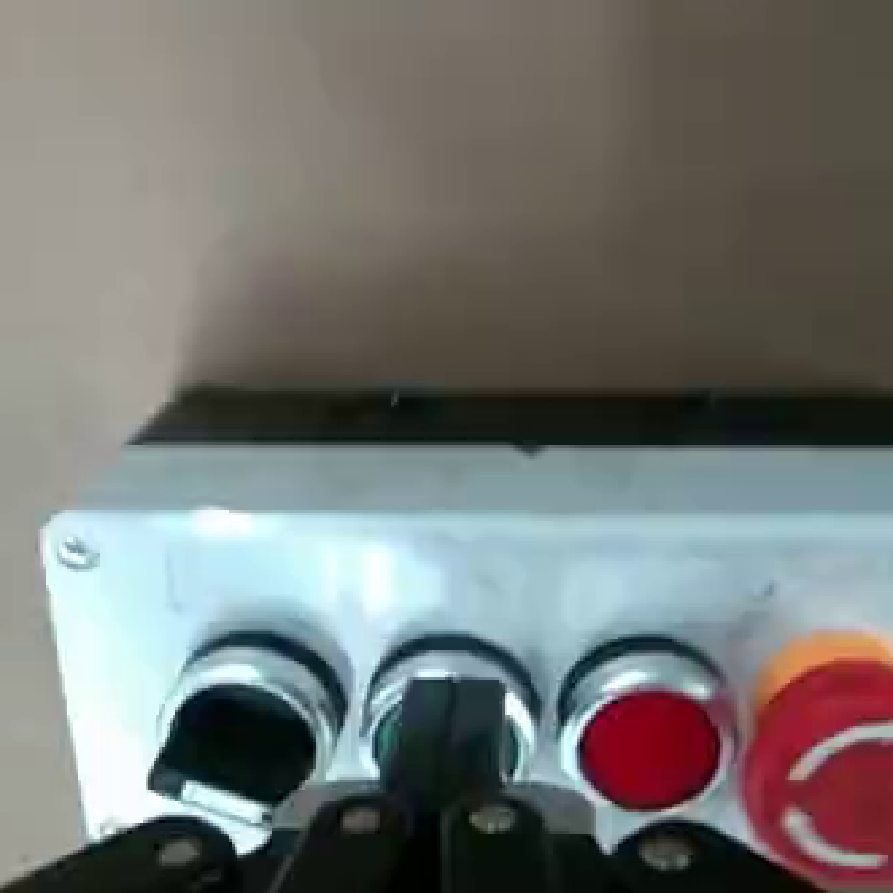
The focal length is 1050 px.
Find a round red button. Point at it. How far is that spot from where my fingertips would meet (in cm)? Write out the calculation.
Where the fingertips would meet: pixel (459, 735), depth ≈ 15.6 cm
Round red button: pixel (867, 770), depth ≈ 15.9 cm
Forward = object depth - fingertip depth = 15.9 - 15.6 = 0.3 cm
Right of the fingertips ≈ 6.2 cm
Down from the fingertips ≈ 0.7 cm
Distance = sqrt(forward^2 + right^2 + down^2) = sqrt(0.3^2 + 6.2^2 + 0.7^2) = 6.2 cm
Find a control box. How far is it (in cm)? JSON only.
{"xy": [759, 616], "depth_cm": 17.4}
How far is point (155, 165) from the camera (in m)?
0.217
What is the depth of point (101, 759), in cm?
18.5
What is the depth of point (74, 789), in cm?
26.8
